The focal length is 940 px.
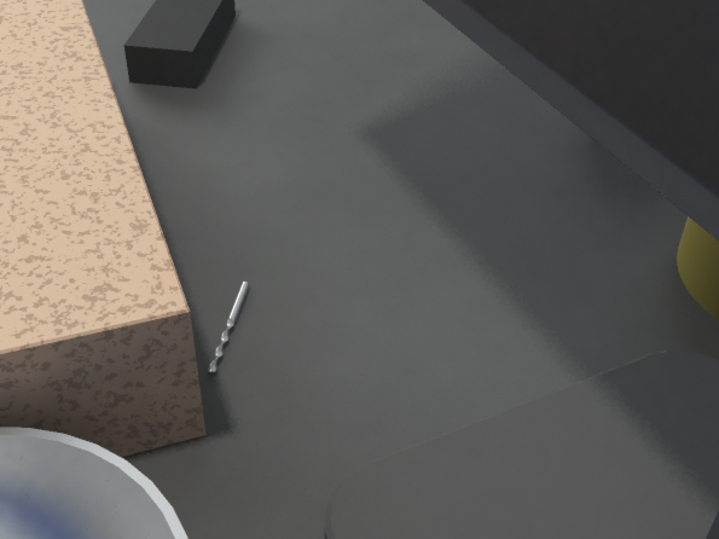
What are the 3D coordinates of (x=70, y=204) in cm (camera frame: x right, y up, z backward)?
(-10.2, 2.3, -33.4)

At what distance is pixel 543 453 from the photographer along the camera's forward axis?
1.043ft

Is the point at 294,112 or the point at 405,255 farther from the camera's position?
the point at 294,112

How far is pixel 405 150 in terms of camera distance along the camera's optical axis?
47.6cm

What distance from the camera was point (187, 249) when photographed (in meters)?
0.412

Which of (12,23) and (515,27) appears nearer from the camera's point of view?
(515,27)

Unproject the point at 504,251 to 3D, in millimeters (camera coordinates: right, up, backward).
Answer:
(64, 8, -416)

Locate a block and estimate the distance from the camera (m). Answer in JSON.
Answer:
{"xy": [180, 35], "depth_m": 0.517}

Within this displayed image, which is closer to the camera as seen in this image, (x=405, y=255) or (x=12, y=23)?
(x=405, y=255)

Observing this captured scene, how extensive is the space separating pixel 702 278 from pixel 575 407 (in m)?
0.095

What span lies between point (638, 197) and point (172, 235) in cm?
21.9

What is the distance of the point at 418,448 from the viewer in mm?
318

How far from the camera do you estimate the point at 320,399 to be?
348 mm

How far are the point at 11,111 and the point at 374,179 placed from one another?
0.166 metres

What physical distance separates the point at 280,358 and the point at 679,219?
7.96 inches

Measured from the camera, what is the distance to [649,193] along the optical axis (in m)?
0.452

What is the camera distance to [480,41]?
285 millimetres

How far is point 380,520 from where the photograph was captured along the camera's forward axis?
0.296 metres
